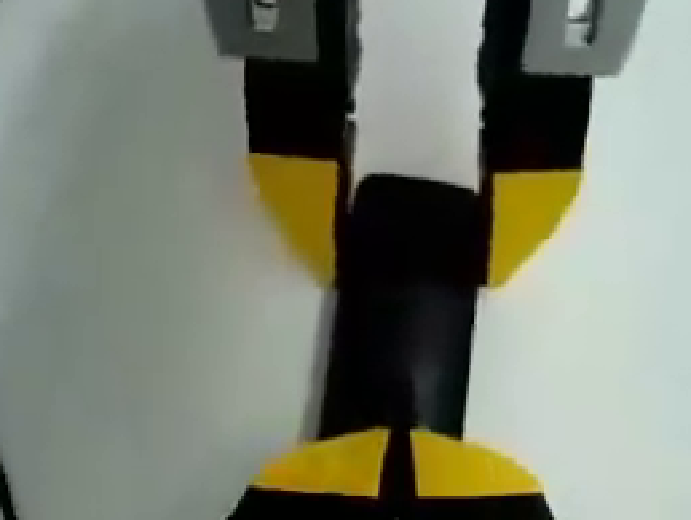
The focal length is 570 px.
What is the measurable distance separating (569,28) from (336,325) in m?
0.097

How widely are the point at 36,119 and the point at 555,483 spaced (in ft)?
0.685

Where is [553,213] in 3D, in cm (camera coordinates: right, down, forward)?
(4.8, -1.0, 12.6)

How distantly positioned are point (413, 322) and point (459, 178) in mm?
52

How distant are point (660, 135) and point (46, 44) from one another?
0.765ft

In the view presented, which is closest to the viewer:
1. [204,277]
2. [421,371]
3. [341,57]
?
[341,57]

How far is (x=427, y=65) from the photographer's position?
181mm

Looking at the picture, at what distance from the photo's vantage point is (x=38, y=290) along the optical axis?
6.48 inches

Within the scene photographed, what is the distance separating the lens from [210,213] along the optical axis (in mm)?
170

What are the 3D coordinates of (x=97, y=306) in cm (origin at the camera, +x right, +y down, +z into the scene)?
(-7.6, 1.7, 16.4)

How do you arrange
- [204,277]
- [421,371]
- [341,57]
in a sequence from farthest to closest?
[204,277], [421,371], [341,57]

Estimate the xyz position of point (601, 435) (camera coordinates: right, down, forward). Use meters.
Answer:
(0.074, 0.055, 0.151)

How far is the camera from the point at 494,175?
0.120m

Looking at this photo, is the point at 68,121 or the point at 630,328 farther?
the point at 68,121

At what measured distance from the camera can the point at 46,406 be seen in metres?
0.156

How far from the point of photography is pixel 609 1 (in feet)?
0.291

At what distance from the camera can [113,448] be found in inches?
6.03

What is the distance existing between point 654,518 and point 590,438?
0.037 meters

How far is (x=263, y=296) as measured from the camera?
0.164 meters

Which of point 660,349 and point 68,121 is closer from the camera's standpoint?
point 660,349

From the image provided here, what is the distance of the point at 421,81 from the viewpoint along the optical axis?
0.590 ft

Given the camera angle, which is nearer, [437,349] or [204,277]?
[437,349]

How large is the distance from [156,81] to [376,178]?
0.087m
